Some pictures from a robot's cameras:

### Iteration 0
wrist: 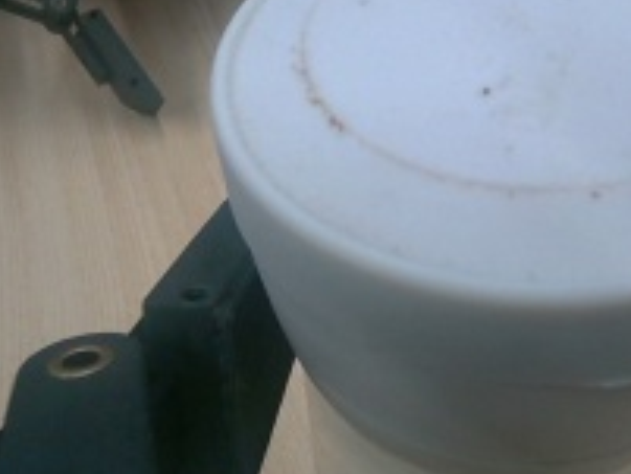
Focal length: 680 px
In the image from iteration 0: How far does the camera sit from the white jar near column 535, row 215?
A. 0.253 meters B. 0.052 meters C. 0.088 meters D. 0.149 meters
B.
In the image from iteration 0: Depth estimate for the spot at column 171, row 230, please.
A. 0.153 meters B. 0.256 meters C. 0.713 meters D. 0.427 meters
B.

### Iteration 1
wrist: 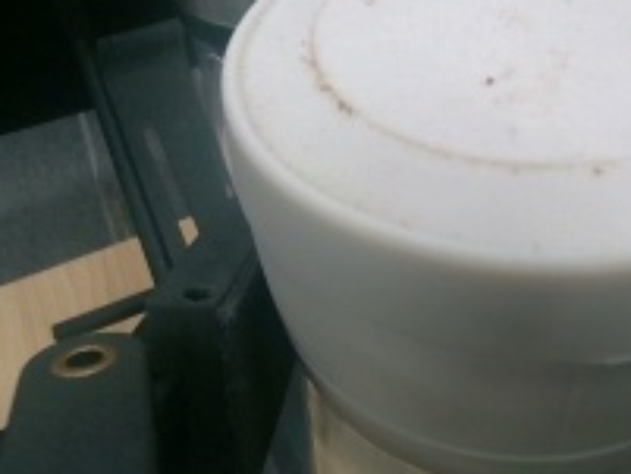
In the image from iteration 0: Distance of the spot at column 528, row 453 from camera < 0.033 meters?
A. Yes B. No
B.
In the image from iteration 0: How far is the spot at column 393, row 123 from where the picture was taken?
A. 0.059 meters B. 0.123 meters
A.
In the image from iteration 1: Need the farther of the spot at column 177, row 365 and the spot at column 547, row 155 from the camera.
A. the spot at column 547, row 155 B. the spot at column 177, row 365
B.
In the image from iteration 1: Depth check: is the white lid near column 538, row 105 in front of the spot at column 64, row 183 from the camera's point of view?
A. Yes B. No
A.
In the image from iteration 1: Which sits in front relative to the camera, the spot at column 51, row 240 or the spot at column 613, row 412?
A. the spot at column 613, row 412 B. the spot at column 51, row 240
A.
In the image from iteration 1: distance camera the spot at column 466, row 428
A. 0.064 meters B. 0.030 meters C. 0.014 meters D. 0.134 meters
A.
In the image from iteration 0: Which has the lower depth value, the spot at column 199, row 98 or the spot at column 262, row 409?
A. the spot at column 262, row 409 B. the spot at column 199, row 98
A.
